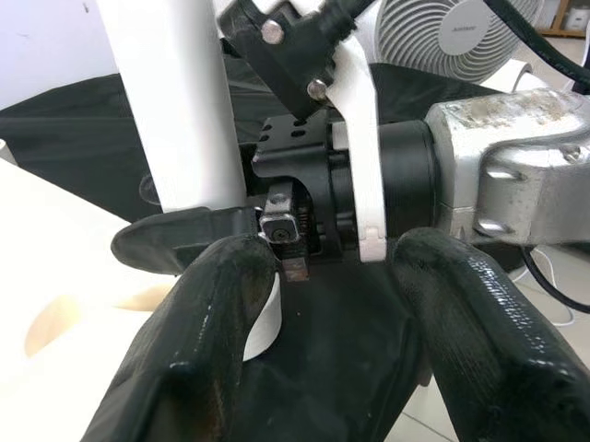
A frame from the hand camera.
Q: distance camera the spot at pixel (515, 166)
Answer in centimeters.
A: 11.7 cm
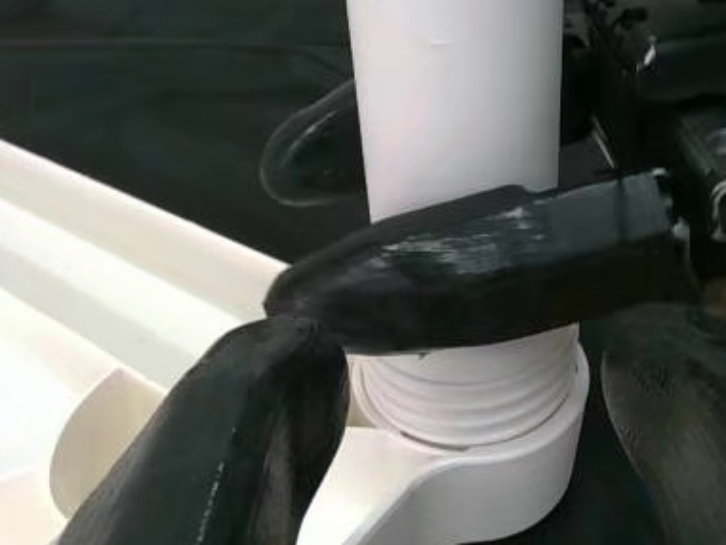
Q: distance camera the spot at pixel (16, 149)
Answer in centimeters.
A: 30.1 cm
